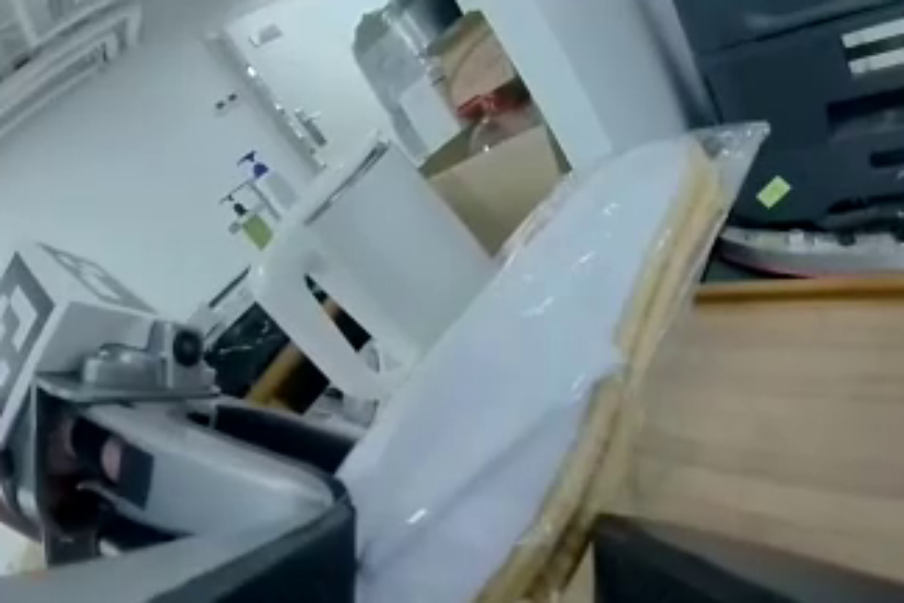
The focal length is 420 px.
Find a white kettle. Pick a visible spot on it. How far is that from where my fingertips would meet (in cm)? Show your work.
Where the fingertips would meet: pixel (457, 517), depth ≈ 10.7 cm
White kettle: pixel (366, 230), depth ≈ 31.7 cm
Ahead = object depth − fingertip depth = 31.7 − 10.7 = 21.0 cm
Right of the fingertips ≈ -8.3 cm
Down from the fingertips ≈ -12.1 cm
Straight-line distance = √(ahead² + right² + down²) = √(21.0² + (-8.3)² + (-12.1)²) = 25.6 cm
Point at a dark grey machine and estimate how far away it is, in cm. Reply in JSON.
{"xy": [813, 18], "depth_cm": 41.6}
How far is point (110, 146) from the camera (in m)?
2.128
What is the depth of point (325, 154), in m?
3.017
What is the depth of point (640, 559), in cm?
6.7
